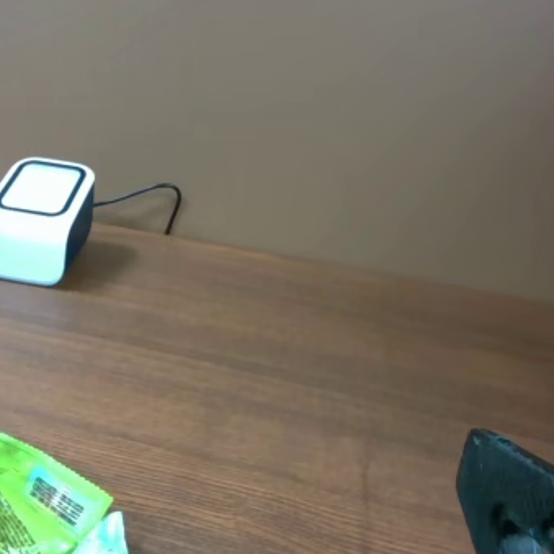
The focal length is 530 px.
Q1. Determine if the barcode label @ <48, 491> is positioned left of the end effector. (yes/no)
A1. Yes.

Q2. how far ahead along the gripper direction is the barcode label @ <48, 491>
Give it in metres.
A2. 0.12

